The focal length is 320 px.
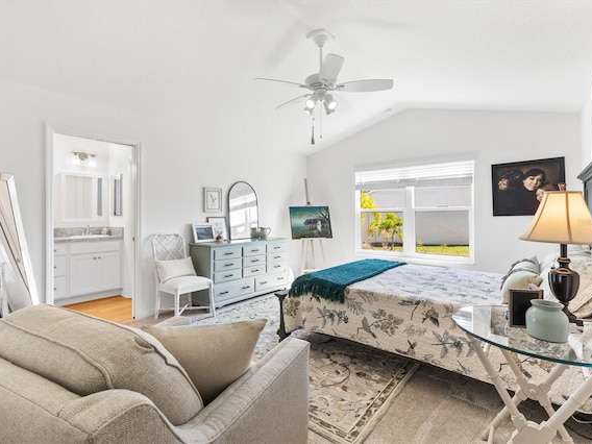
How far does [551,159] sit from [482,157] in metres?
0.71

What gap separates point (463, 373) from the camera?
6.96 ft

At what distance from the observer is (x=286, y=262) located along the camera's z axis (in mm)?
5107

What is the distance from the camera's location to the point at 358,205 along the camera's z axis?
18.0 feet

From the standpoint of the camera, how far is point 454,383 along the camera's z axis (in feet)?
7.66

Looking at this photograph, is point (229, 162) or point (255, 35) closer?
point (255, 35)

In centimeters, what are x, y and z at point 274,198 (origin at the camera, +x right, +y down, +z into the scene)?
(-38, -40, 549)

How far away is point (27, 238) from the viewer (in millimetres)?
2827

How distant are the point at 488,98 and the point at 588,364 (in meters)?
3.39

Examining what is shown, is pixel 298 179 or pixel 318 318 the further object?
pixel 298 179

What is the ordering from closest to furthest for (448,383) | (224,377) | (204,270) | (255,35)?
(224,377) < (448,383) < (255,35) < (204,270)

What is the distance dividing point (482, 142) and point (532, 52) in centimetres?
186

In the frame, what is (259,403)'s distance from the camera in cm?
99

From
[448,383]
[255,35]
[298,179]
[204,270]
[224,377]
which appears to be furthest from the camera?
[298,179]

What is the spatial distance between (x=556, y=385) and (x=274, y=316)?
2.58 metres

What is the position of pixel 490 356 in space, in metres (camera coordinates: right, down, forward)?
(1.21, 0.85, 2.05)

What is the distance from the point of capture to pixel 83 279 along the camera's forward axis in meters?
4.30

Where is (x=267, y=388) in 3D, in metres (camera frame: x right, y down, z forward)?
(-0.10, 0.55, 1.05)

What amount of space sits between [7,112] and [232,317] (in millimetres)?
2954

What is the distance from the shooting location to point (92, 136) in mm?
3220

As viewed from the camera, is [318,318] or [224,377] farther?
[318,318]

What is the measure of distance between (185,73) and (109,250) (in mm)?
2966

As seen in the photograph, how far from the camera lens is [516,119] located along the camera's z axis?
4009 millimetres
